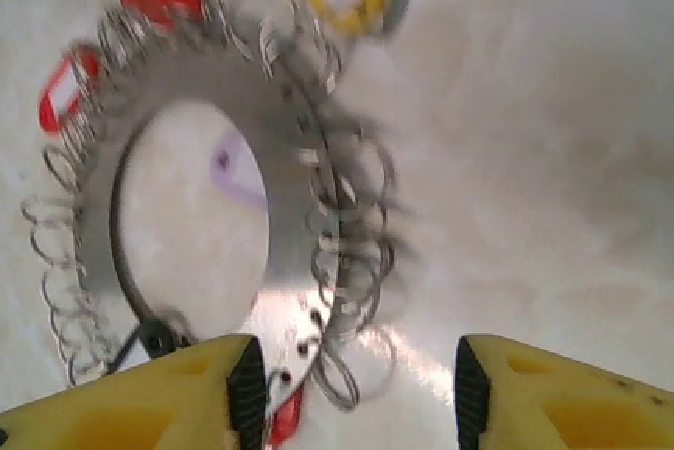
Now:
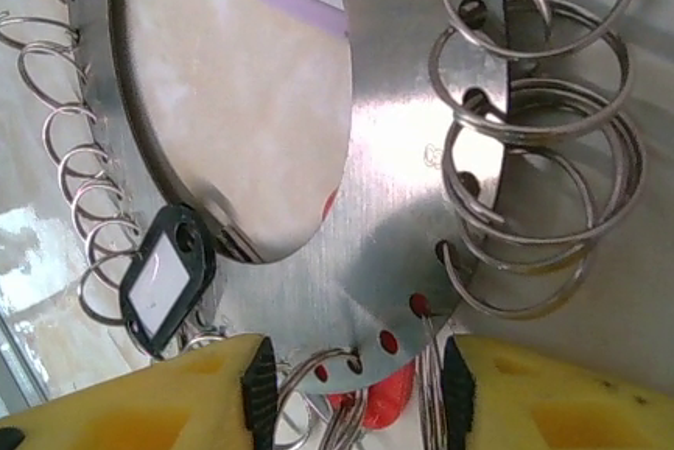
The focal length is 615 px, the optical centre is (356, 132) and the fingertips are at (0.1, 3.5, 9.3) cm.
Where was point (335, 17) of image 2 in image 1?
[261, 202]
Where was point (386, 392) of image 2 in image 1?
[283, 418]
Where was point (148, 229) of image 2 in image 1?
[123, 343]
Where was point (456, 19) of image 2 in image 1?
[317, 198]
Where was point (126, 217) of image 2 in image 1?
[101, 339]
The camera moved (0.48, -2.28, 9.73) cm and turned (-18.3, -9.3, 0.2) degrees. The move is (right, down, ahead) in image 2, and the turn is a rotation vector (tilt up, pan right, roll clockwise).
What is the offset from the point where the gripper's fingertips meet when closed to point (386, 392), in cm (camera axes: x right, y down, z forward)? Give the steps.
Same point in image 1: (283, 418)
Lens distortion: small
Without the rotation = (283, 418) rotated by (18.3, 9.3, -0.2) degrees = (387, 202)
Disparity in y = 202 − 392 = -190 px
Pixels from centre = 202 − 132 = 70 px
Depth = (focal length × move down − pixels from centre × move ahead) / disparity = (615 × (-2.28) − 70 × 9.73) / (-190) = (-1402.2 − 681.1) / (-190) = -2083.3 / (-190) = 11.0 cm
Right of the camera = (x − centre x) × depth / focal length = (386 − 356) × 11.0 / 615 = 0.5 cm
Down from the camera = (y − centre y) × depth / focal length = (392 − 132) × 11.0 / 615 = 4.7 cm
From the fingertips = (right, down, depth) − fingertips = (0.5, 4.7, 11.0) − (0.1, 3.5, 9.3) = (0.4, 1.2, 1.7) cm
Between the fingers? maybe
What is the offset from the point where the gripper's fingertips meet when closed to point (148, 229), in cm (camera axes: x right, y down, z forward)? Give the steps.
Same point in image 1: (123, 343)
Lens distortion: small
Without the rotation = (123, 343) rotated by (18.3, 9.3, -0.2) degrees = (241, 134)
Disparity in y = 134 − 229 = -95 px
Pixels from centre = 134 − 132 = 2 px
Depth = (focal length × move down − pixels from centre × move ahead) / disparity = (615 × (-2.28) − 2 × 9.73) / (-95) = (-1402.2 − 19.46) / (-95) = -1421.66 / (-95) = 15.0 cm
Right of the camera = (x − centre x) × depth / focal length = (148 − 356) × 15.0 / 615 = -5.1 cm
Down from the camera = (y − centre y) × depth / focal length = (229 − 132) × 15.0 / 615 = 2.4 cm
From the fingertips = (right, down, depth) − fingertips = (-5.1, 2.4, 15.0) − (0.1, 3.5, 9.3) = (-5.2, -1.1, 5.7) cm
Between the fingers? no
